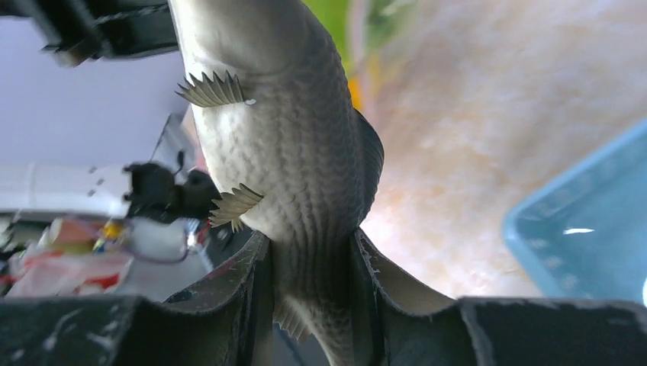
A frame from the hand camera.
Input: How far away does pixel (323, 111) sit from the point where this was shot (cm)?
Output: 10.4 cm, roughly.
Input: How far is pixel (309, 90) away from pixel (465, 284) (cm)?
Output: That's roughly 27.6 cm.
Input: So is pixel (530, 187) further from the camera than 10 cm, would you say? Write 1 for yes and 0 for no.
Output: 1
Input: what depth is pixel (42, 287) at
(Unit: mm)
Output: It's 678 mm away.
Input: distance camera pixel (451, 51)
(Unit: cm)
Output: I'd estimate 35.0 cm.
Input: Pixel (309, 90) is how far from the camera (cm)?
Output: Somewhere near 10.1 cm.
